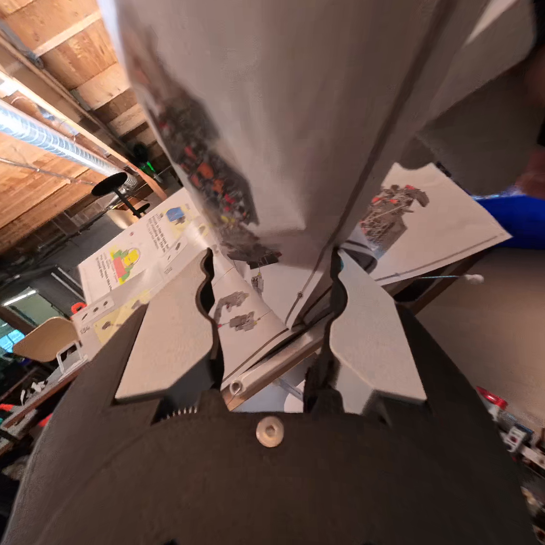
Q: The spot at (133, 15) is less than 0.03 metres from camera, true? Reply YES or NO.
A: NO
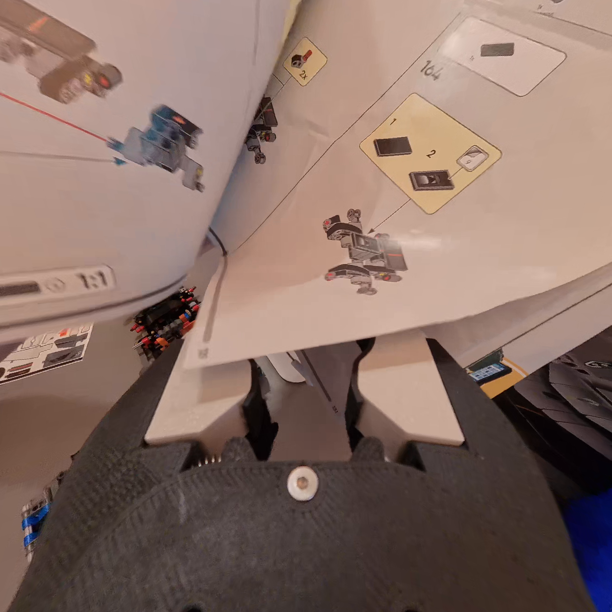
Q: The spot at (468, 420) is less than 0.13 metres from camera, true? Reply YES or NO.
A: YES
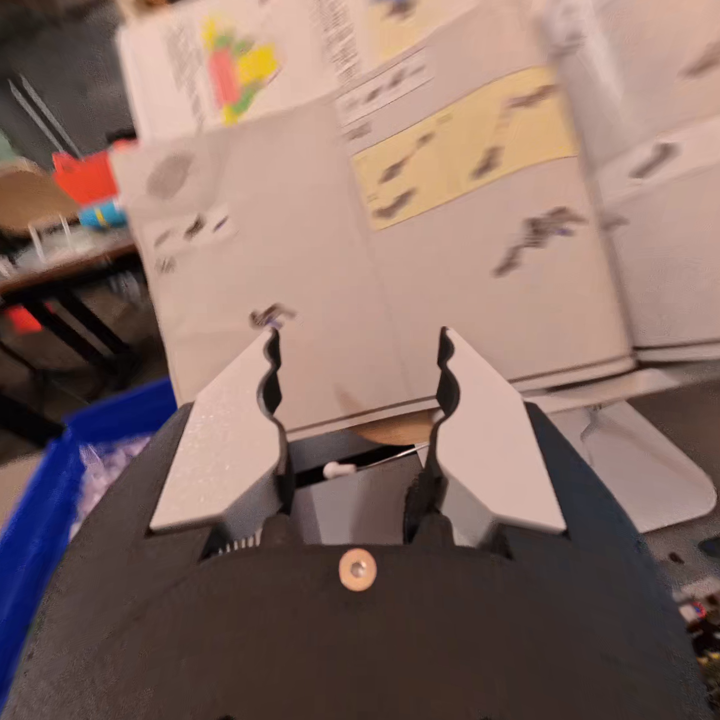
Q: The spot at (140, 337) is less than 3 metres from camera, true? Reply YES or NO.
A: YES
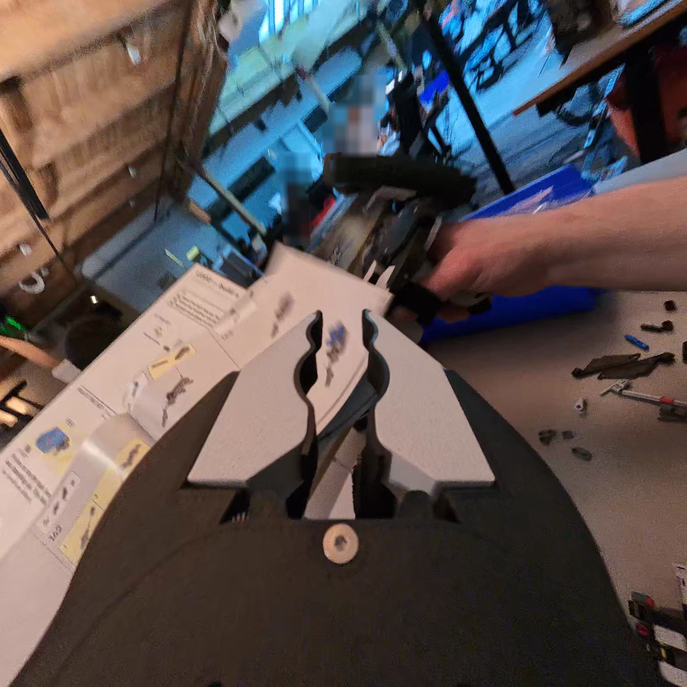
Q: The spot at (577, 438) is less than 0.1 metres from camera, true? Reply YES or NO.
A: NO
